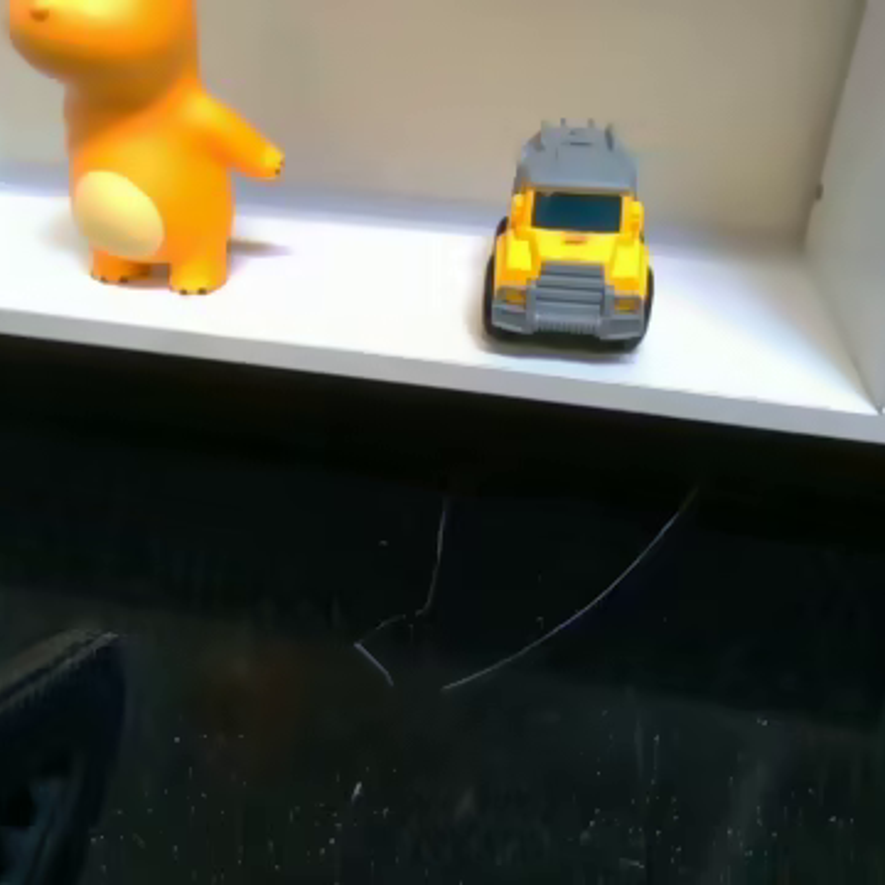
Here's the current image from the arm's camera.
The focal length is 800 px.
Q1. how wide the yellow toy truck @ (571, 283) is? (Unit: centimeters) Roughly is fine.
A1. 5 cm

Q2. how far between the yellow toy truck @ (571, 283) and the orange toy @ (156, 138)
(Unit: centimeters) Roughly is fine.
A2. 17 cm

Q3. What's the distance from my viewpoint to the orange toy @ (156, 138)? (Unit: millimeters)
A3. 308 mm

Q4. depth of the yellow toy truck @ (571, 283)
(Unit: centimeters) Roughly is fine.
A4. 28 cm

